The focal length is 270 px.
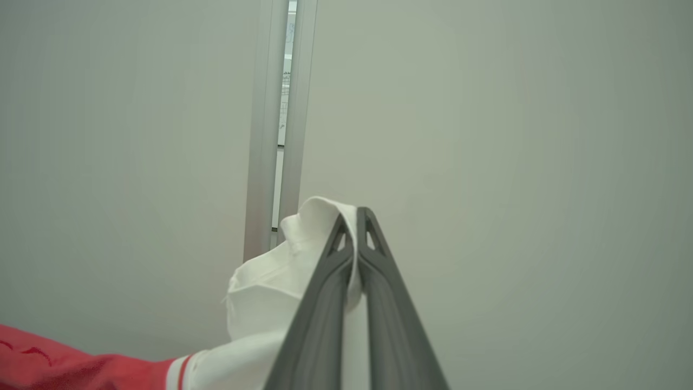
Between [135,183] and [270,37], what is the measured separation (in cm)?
30.2

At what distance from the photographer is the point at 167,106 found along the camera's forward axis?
1.265 feet

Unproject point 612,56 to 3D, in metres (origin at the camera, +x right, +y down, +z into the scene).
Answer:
(0.361, -0.187, 0.342)

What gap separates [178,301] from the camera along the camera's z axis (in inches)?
16.97

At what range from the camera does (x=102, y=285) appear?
42.6cm

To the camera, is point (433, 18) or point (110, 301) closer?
point (433, 18)

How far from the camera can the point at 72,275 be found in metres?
0.429

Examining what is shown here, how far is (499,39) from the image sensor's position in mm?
348

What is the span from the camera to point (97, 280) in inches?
16.76

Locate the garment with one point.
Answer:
(271, 292)

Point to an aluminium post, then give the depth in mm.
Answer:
(276,125), 377 mm

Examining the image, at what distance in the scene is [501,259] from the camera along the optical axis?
1.295 ft

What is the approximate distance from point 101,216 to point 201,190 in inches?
6.98

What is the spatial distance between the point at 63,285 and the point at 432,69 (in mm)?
691

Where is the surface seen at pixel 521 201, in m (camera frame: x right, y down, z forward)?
(0.251, 0.011, 0.379)

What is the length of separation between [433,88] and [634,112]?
282 mm

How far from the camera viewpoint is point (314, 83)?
36.6 centimetres
